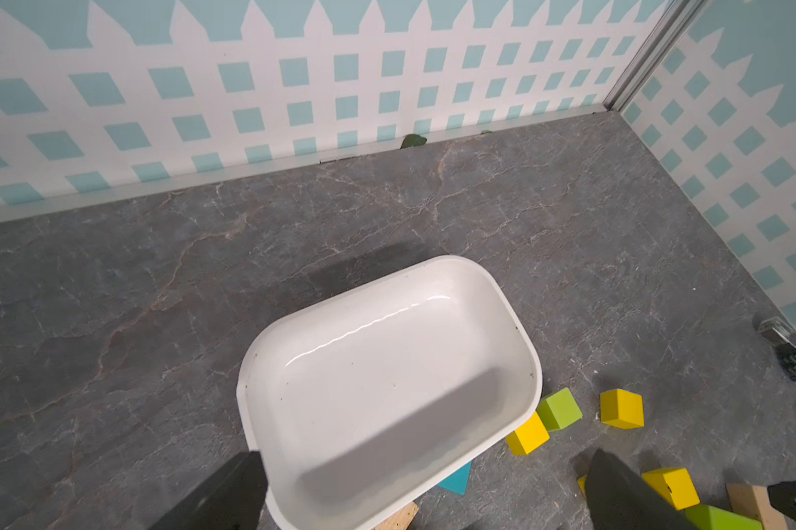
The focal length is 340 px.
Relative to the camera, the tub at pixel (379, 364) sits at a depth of 0.35 meters.
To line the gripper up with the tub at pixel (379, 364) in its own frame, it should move 0.04 meters to the left and 0.14 meters down.
